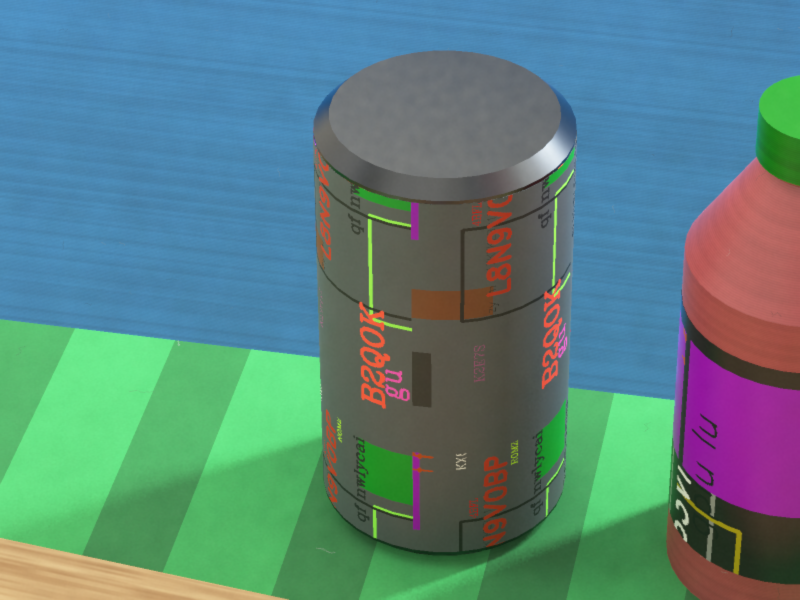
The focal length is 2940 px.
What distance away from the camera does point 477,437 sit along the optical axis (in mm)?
754

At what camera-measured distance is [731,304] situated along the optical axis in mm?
708

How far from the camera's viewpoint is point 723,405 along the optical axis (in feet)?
2.382

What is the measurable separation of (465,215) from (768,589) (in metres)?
0.130

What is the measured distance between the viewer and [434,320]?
0.730m

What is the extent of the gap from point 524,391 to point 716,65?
0.344 meters

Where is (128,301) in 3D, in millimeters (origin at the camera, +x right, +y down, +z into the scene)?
(-110, 1, 1191)

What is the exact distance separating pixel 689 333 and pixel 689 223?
0.387 metres

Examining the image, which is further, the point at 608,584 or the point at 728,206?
the point at 608,584

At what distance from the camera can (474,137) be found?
72.3cm

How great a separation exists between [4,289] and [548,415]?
479mm

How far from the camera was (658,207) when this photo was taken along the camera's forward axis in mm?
1111

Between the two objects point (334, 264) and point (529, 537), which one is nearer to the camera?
point (334, 264)

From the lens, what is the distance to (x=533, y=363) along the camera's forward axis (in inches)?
29.50

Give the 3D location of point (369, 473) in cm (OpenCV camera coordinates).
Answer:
(-0.8, 4.5, 76.9)

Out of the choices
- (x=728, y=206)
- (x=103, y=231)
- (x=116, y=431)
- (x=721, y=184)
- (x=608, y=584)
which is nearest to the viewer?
(x=728, y=206)

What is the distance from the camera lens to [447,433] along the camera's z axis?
2.467 feet
